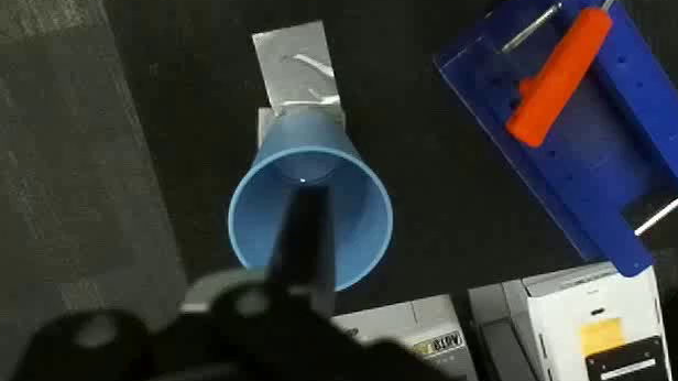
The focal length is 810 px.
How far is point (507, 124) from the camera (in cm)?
53.5
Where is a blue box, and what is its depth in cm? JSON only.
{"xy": [670, 110], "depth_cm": 55.5}
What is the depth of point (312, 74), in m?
0.563
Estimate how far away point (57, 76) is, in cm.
149.8
